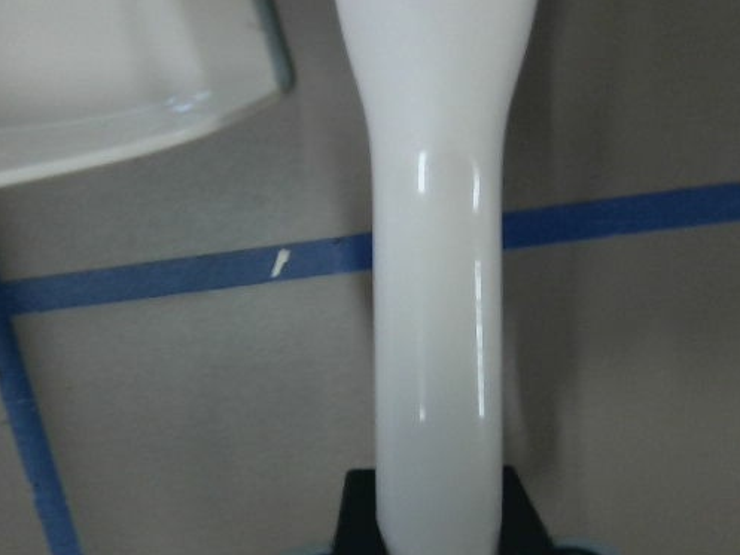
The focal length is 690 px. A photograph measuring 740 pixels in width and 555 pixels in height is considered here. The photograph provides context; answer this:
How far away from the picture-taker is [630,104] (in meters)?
0.17

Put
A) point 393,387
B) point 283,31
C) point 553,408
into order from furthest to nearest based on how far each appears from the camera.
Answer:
point 553,408 > point 283,31 > point 393,387

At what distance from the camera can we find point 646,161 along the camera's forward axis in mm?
170

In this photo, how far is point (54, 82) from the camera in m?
0.17

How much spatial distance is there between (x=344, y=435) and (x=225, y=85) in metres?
0.10

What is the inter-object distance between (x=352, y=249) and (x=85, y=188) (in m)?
0.07

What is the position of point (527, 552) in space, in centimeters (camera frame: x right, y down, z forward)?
(2.7, 4.8, 12.1)

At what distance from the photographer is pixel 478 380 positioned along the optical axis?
121mm

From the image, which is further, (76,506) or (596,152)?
(76,506)

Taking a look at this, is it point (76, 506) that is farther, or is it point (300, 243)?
point (76, 506)

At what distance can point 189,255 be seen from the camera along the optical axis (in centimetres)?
18.5

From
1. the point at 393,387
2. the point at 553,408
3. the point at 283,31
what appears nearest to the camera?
the point at 393,387

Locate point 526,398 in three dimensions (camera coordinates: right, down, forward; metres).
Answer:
(0.043, 0.033, 0.190)

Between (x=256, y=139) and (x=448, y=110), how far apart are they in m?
0.07

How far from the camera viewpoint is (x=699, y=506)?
7.74 inches

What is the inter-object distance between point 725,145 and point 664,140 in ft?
0.05

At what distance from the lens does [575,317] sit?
0.18 m

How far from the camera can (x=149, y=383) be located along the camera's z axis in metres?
0.20

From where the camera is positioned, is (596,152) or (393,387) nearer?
(393,387)

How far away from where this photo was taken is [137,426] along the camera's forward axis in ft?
0.66

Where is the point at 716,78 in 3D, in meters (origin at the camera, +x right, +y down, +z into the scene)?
(0.083, -0.048, 0.163)

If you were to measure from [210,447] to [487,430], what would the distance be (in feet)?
0.35
